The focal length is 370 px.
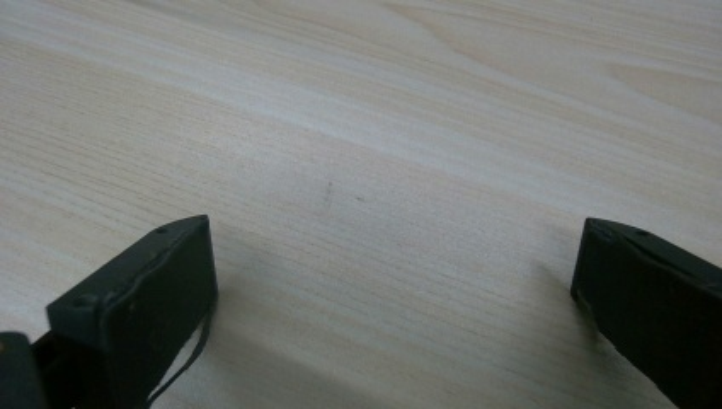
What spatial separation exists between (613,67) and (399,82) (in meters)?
0.081

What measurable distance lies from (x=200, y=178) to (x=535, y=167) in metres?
0.106

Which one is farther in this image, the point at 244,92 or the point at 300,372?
the point at 244,92

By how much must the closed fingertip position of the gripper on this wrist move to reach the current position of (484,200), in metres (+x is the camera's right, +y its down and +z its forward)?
(0.029, -0.010, 0.000)

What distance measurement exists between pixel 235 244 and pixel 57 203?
0.057 meters

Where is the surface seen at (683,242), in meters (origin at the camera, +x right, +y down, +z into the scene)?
(0.094, 0.011, 0.107)

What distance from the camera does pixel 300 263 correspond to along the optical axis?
0.338 ft

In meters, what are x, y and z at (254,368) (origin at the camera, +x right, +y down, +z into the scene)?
(-0.026, 0.040, 0.091)

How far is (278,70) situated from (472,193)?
0.082 metres

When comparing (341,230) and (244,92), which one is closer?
(341,230)

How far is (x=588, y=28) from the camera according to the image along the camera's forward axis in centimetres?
14.6

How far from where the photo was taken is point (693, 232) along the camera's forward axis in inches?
4.26

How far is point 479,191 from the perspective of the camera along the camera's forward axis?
0.114 m

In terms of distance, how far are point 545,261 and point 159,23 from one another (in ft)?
0.544

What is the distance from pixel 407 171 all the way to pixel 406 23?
0.069 m

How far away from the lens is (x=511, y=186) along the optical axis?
0.115 metres

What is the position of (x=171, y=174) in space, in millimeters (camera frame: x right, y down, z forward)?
(-59, -10, 115)

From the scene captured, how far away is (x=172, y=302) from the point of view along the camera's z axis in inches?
2.70

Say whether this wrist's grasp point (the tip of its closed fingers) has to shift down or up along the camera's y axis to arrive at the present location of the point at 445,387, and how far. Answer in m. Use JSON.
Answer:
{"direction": "down", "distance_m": 0.036}

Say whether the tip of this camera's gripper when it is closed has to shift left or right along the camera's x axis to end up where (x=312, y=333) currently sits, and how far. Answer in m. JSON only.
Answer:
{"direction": "left", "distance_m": 0.021}

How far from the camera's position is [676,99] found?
0.427 ft

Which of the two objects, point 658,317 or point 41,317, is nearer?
point 658,317

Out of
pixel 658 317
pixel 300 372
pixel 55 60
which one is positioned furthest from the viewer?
pixel 55 60

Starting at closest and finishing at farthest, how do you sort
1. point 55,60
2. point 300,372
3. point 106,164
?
point 300,372 → point 106,164 → point 55,60

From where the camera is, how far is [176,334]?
71mm

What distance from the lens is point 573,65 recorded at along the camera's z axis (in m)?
0.137

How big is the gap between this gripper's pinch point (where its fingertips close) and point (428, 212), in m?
0.013
